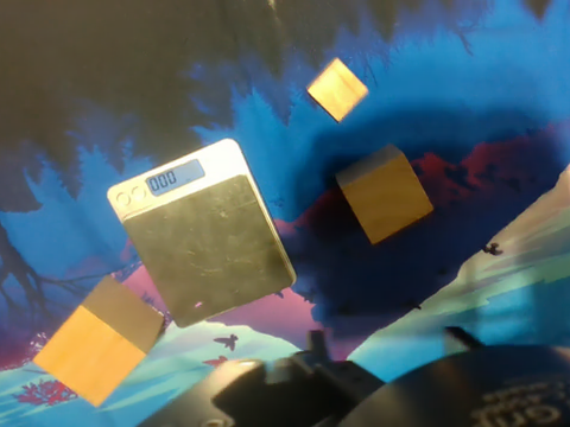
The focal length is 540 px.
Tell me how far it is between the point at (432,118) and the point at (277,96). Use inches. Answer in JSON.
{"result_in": 4.6}
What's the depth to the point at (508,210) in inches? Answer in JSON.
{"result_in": 16.6}
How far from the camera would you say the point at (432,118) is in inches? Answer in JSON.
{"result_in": 15.7}
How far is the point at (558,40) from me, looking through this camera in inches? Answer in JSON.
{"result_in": 15.2}
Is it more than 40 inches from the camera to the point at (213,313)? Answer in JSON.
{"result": false}
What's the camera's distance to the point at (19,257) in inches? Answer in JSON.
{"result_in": 16.8}
